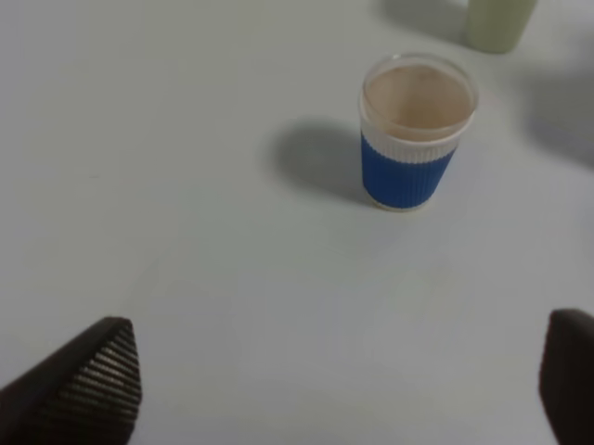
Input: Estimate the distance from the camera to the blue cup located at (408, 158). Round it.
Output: 23 centimetres.
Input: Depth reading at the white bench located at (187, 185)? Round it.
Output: 28 centimetres.
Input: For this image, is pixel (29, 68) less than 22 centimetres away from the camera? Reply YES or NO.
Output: NO.
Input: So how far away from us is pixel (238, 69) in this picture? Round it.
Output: 32 centimetres.
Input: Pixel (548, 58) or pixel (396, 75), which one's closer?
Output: Pixel (396, 75).
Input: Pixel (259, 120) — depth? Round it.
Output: 30 centimetres.
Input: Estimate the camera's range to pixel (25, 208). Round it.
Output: 27 centimetres.
